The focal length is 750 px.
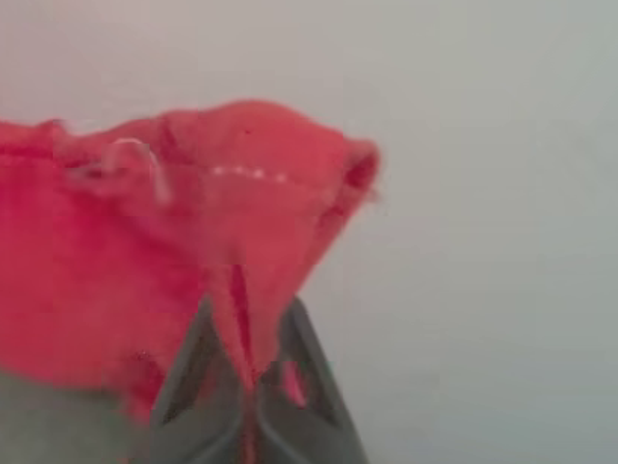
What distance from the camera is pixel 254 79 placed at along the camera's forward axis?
25.3 cm

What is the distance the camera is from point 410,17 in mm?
225

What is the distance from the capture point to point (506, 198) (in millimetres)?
263

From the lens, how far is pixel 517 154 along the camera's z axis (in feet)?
0.82

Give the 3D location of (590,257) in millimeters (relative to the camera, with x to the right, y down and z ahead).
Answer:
(97, 9, 271)

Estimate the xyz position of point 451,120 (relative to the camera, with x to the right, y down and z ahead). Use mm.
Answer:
(46, -37, 246)

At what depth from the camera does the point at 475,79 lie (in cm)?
23.4

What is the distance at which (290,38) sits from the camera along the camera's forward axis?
0.785 feet

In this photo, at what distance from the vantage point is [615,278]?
0.28 meters

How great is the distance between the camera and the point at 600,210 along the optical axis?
0.26m

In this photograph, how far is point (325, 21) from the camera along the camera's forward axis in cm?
23.3
